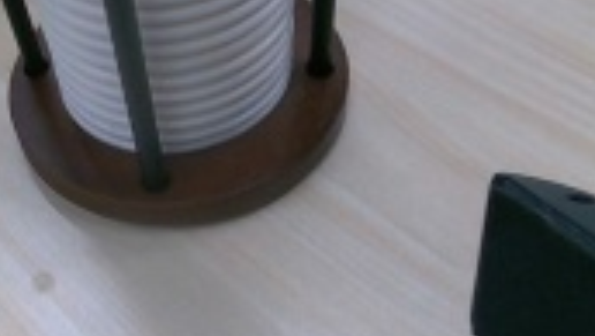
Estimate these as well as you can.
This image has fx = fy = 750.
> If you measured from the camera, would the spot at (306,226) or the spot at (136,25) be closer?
the spot at (136,25)
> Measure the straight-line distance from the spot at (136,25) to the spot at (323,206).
8.3 centimetres
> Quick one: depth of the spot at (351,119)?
24.0 centimetres
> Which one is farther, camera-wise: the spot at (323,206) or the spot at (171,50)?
the spot at (323,206)
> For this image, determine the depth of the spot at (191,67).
19.1 centimetres
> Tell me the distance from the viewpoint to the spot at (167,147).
21.0 centimetres
